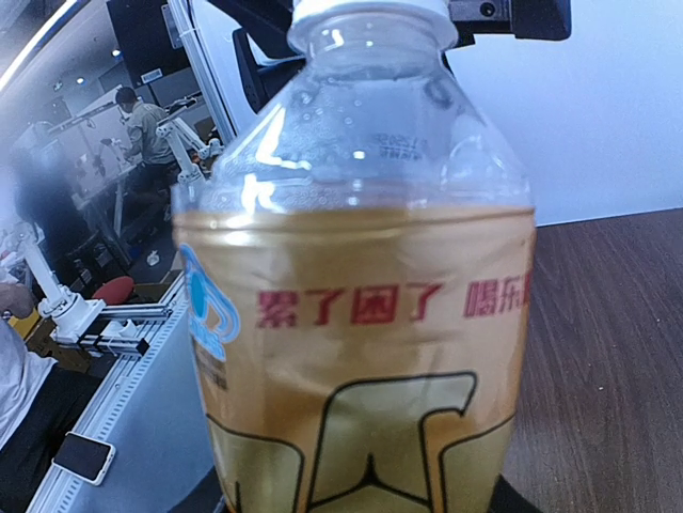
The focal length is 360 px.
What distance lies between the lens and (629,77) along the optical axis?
18.44 inches

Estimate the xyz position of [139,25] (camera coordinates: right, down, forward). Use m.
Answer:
(-0.456, -0.503, 0.594)

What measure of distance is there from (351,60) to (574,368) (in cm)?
46.5

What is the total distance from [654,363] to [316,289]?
505 millimetres

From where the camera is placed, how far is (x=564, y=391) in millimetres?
362

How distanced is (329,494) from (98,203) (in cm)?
353.5

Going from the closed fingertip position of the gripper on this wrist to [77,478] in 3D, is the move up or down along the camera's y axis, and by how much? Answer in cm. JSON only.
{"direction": "down", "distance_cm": 33.0}

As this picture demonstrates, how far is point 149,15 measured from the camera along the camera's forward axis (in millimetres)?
601

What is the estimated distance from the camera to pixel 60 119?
3.069 meters

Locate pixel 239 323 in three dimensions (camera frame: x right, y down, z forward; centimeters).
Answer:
(-1.6, 1.0, 5.3)

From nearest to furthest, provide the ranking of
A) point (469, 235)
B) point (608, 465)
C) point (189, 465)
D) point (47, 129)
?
1. point (469, 235)
2. point (189, 465)
3. point (608, 465)
4. point (47, 129)

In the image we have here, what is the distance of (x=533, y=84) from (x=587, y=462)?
57.8cm

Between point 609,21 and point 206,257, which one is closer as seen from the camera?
point 206,257

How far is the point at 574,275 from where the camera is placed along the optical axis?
506 mm

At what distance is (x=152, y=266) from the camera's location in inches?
106.19

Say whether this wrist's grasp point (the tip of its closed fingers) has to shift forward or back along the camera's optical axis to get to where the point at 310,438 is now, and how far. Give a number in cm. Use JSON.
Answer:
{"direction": "back", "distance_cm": 3.8}

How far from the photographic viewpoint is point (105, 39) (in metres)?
3.072

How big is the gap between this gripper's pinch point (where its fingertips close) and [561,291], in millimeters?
516

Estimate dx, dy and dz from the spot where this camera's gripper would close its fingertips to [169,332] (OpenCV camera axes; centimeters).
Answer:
(-37.8, 11.1, 60.2)

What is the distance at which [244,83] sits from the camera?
44.0 centimetres

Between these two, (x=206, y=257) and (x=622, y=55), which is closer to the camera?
(x=206, y=257)

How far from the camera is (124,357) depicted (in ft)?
2.200

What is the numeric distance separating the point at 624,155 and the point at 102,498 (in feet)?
3.598

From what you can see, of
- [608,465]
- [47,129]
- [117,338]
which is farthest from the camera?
[47,129]

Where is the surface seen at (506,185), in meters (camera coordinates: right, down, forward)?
(0.027, -0.012, 0.057)

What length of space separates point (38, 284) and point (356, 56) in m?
1.045

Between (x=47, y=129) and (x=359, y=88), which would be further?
(x=47, y=129)
